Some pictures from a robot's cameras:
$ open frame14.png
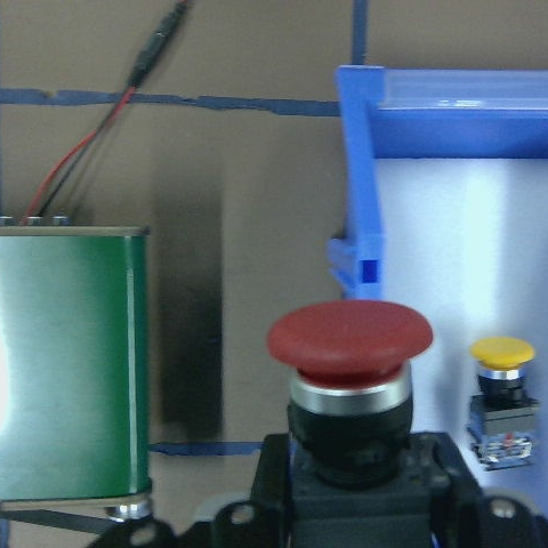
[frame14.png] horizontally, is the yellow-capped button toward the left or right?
right
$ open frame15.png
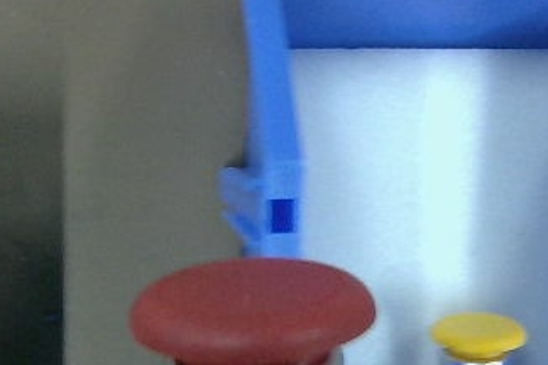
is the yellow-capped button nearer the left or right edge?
right
